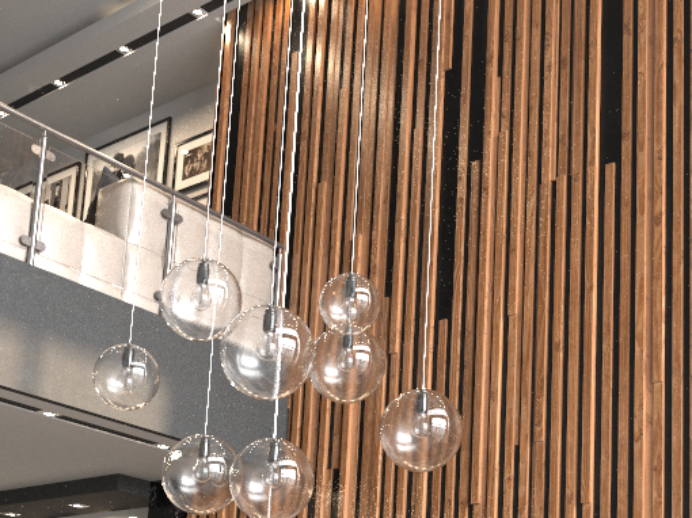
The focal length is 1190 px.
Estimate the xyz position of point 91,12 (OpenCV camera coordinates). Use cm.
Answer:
(-175, -164, 863)

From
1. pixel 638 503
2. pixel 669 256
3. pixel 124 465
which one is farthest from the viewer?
pixel 124 465

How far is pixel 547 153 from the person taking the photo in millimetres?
6107

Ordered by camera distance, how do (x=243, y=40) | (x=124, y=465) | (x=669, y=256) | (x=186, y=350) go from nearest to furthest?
(x=669, y=256) < (x=186, y=350) < (x=124, y=465) < (x=243, y=40)

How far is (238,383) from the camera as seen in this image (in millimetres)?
2909

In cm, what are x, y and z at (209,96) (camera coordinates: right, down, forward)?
(-98, -113, 893)

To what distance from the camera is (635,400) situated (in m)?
5.30

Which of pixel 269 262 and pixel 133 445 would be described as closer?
pixel 133 445

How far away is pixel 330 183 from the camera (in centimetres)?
709

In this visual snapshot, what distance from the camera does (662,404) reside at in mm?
5226

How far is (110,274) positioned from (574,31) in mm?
2602

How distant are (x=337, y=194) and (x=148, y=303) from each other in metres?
1.37

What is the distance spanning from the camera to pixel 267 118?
7.65 metres

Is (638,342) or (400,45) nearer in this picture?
(638,342)

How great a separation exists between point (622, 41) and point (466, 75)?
90 centimetres

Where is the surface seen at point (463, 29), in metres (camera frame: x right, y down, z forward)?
(0.63, -1.20, 6.80)

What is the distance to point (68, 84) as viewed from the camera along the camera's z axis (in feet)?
29.8

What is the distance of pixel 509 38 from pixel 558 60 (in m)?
0.36

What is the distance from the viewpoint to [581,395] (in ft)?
18.1

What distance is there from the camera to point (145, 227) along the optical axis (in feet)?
20.6

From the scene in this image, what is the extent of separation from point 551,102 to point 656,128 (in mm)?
642

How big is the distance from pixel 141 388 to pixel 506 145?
3461 mm

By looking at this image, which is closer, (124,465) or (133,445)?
(133,445)
